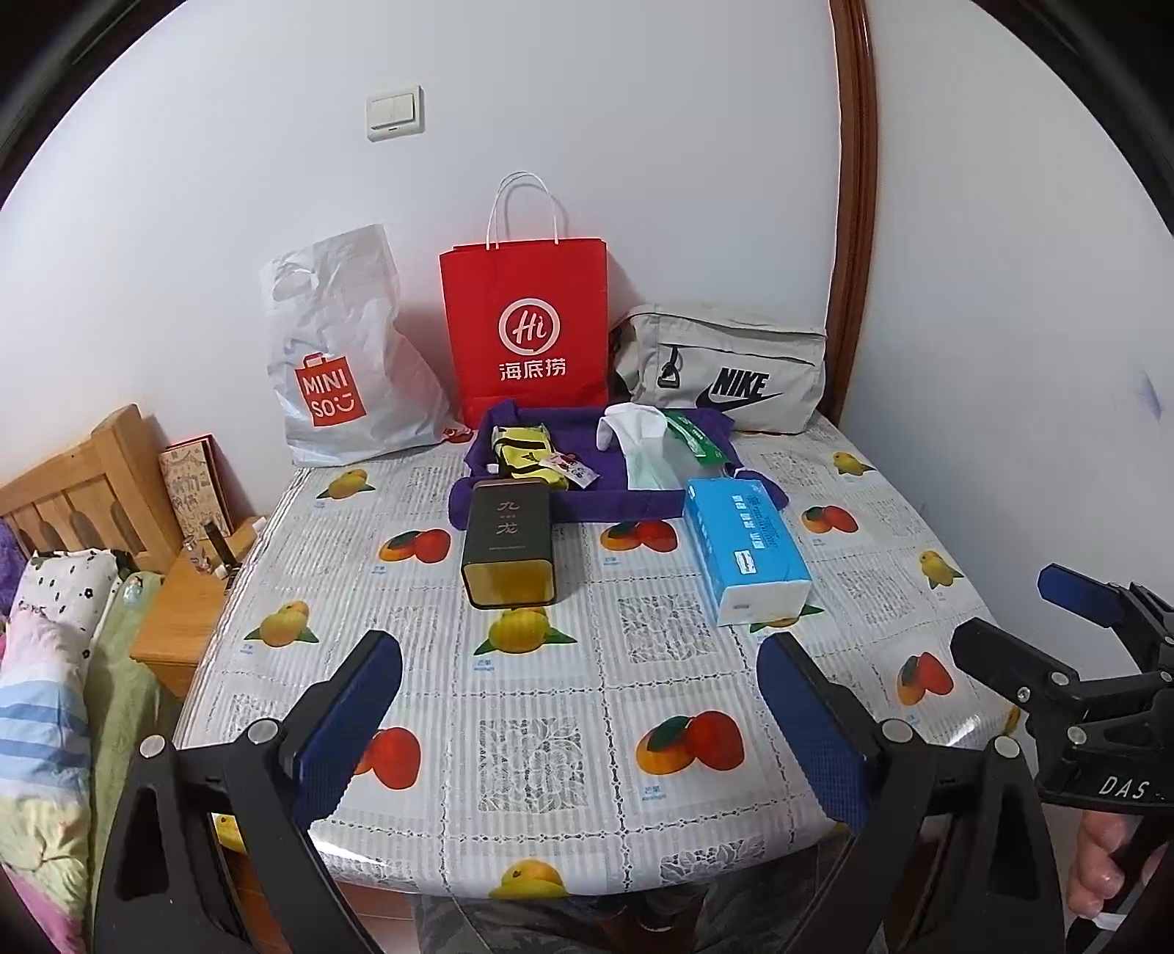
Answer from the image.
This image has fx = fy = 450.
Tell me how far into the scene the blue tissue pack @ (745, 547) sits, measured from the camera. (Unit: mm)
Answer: The blue tissue pack @ (745, 547) appears at a camera distance of 389mm.
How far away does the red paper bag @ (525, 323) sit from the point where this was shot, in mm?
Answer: Looking through the camera, the red paper bag @ (525, 323) is about 589mm away.
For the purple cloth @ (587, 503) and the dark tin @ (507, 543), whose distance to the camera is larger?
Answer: Ranking the purple cloth @ (587, 503) and the dark tin @ (507, 543) by depth, the farther comes out as the purple cloth.
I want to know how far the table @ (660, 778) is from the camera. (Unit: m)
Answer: In this image, the depth of the table @ (660, 778) is roughly 0.282m.
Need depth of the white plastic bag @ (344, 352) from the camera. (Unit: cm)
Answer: From the lens, the white plastic bag @ (344, 352) is about 48.0cm away.
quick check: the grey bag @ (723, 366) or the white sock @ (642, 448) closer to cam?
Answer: Of the grey bag @ (723, 366) and the white sock @ (642, 448), the one in front from the camera's view is the white sock.
